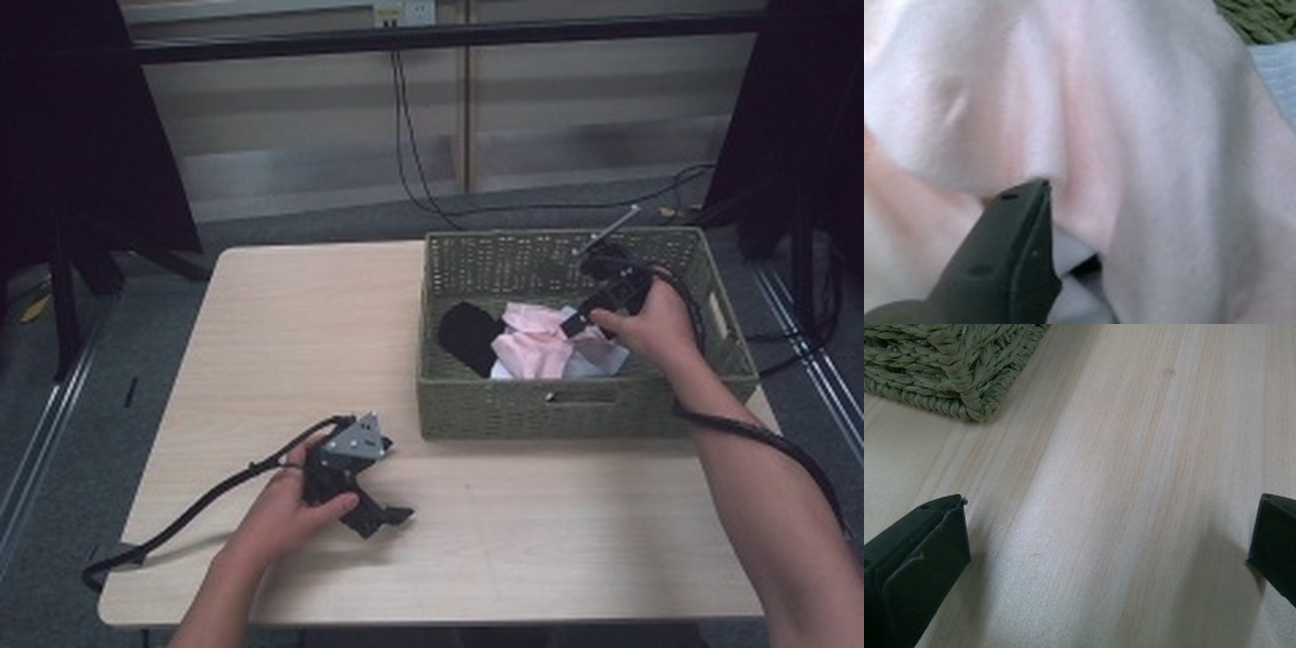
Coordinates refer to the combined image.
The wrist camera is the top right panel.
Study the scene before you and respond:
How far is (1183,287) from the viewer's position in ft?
0.31

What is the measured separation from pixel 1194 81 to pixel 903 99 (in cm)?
5.7

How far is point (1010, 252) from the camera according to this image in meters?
0.08

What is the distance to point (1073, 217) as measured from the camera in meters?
0.11

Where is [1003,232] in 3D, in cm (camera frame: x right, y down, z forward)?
(-1.1, 1.0, 8.2)

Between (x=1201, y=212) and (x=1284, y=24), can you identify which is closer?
(x=1201, y=212)

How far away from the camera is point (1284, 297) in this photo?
10.7cm

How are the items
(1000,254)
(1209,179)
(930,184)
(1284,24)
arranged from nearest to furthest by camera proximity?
(1000,254), (1209,179), (930,184), (1284,24)

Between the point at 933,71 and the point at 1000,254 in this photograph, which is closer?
the point at 1000,254

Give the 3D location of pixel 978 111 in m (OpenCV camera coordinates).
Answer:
(-0.018, -0.009, 0.101)

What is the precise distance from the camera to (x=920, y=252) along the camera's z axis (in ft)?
0.37

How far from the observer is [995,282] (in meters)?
0.07

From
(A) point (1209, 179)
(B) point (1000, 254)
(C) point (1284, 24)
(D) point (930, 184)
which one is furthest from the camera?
(C) point (1284, 24)

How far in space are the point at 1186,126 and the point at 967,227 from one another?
0.141 feet

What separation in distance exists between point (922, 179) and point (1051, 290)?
3.8cm

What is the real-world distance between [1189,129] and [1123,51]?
0.061 ft

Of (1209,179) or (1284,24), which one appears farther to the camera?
(1284,24)

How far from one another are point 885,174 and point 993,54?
0.109 feet

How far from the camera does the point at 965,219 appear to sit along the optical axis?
100mm

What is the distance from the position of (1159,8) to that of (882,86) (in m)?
0.06

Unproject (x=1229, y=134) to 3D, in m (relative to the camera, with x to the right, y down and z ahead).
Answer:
(0.029, -0.005, 0.102)

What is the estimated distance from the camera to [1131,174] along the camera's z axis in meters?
0.10

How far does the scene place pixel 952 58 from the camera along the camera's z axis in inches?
4.24
